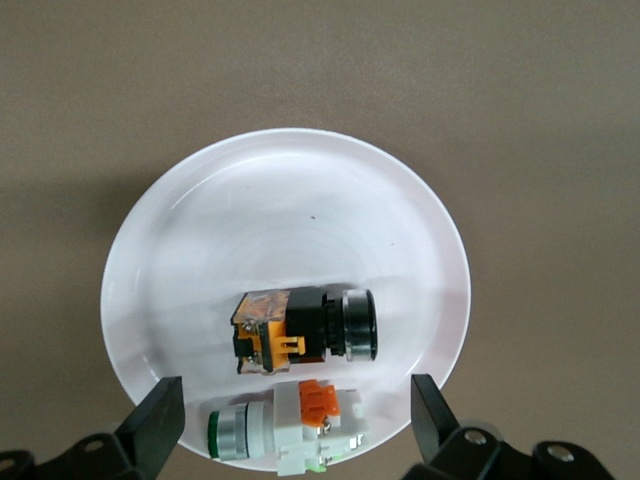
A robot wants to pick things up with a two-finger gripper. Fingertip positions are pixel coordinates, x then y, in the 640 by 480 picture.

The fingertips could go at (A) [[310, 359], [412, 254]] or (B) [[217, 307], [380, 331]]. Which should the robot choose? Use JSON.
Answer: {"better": "B", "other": "slips"}

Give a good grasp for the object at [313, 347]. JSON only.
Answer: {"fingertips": [[216, 317], [382, 319]]}

